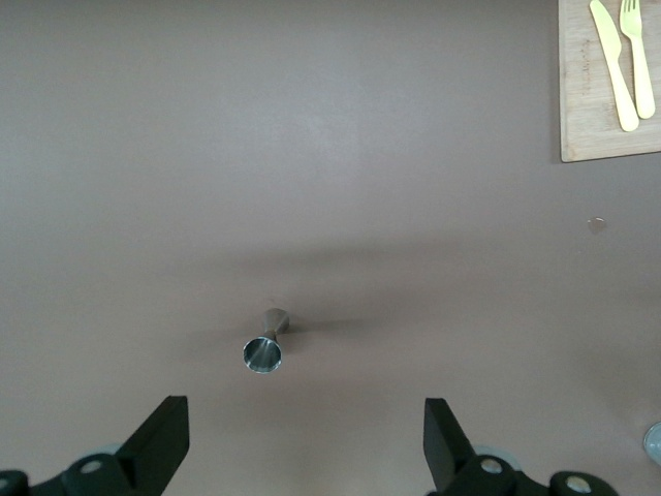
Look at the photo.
Operator: Would the spot at pixel (155, 83) be more than 20 centimeters from the camera in this shot?
Robot: yes
Operator: Would the spot at pixel (207, 270) be more than 30 centimeters from the camera in this shot?
Robot: yes
Operator: Would the spot at pixel (444, 384) be more than 100 centimeters from the camera in this shot?
Robot: no
Operator: Would the spot at pixel (271, 234) be more than 77 centimeters from the camera in this shot?
Robot: no
Operator: Would the spot at pixel (436, 281) be more than 40 centimeters from the camera in this shot?
Robot: yes
Operator: Would the spot at pixel (80, 343) be more than 26 centimeters from the camera in this shot?
Robot: yes
Operator: I'd like the distance from the camera to the spot at pixel (412, 361).
Robot: around 61.3 centimeters
